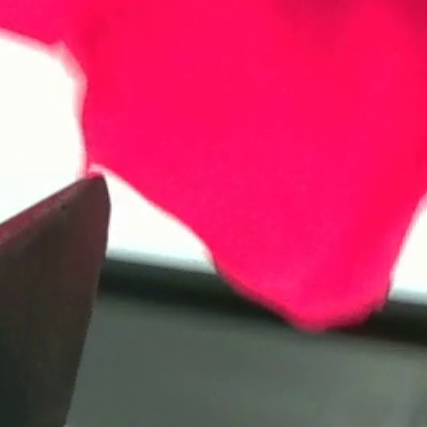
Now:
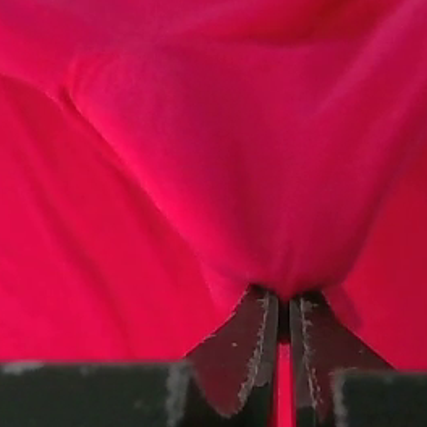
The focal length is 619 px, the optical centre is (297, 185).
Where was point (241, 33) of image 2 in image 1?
out of view
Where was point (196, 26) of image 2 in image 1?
out of view
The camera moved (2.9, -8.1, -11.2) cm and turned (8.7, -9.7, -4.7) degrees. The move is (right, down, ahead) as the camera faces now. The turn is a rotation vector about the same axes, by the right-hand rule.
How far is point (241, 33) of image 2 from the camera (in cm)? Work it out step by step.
In image 1: out of view, so can't triangulate
Depth by eye ≈ 30.1 cm
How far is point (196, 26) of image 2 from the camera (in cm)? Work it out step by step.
In image 1: out of view, so can't triangulate
Depth by eye ≈ 30.4 cm
